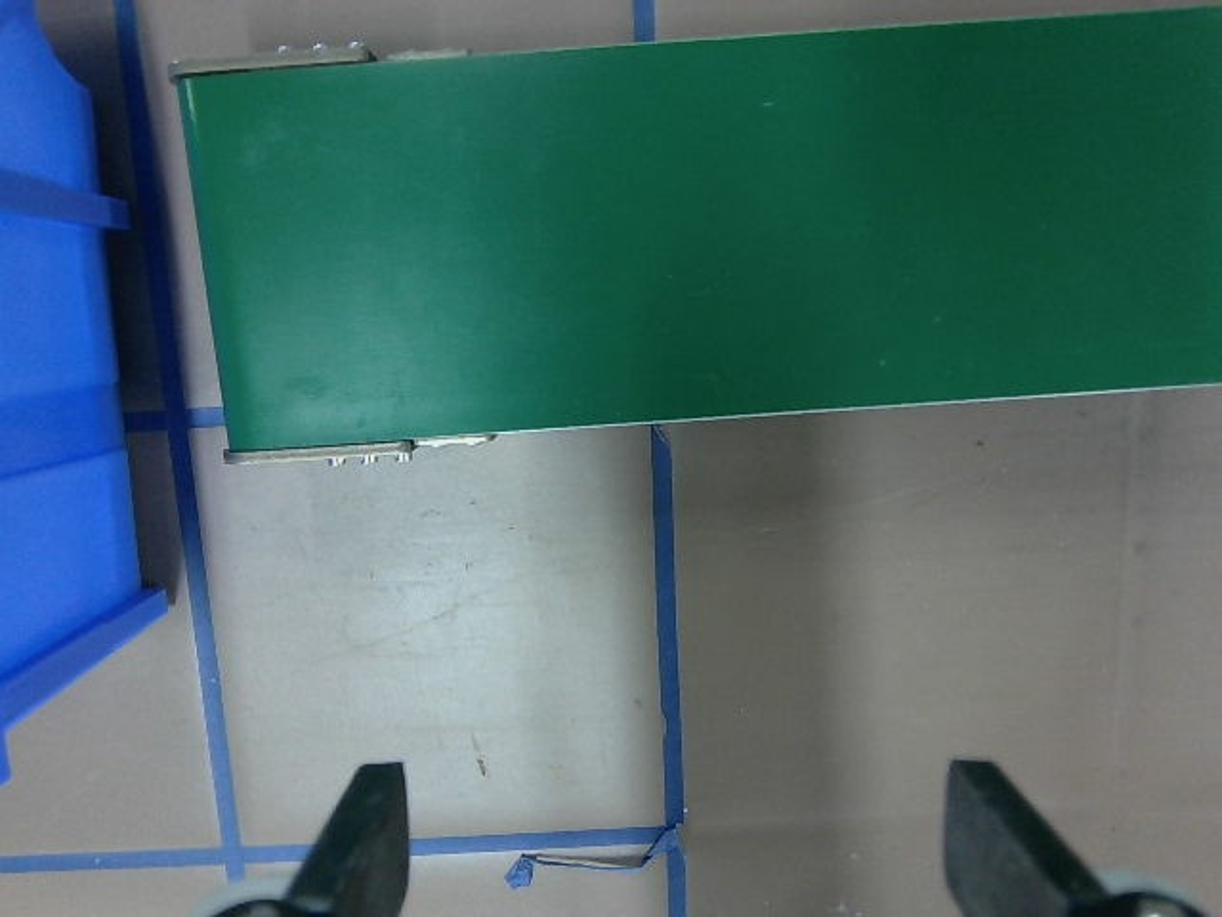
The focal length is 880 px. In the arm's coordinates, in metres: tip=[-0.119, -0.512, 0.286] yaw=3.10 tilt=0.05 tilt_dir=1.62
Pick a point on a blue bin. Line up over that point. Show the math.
Blue bin: at (73, 602)
Where the gripper would land: (638, 485)
Error right in the image ≈ -0.247 m
Error up in the image ≈ -0.036 m
Image right, in the arm's axes = (cos(yaw), sin(yaw)) = (cos(3.10), sin(3.10)) = (-0.999, 0.042)
Image up, in the arm's axes = (-sin(yaw), cos(yaw)) = (-0.042, -0.999)
Move = error right * image right + error up * image up = -0.247 * (-0.999, 0.042) + (-0.036) * (-0.042, -0.999) = (0.248, 0.026) m
Goal = tip + move = (-0.119, -0.512) + (0.248, 0.026) = (0.129, -0.486) m
Length of the move = sqrt(0.248^2 + 0.026^2) = 0.249 m
Lined up already (within 0.02 m)? 0.249 >= 0.02, so no
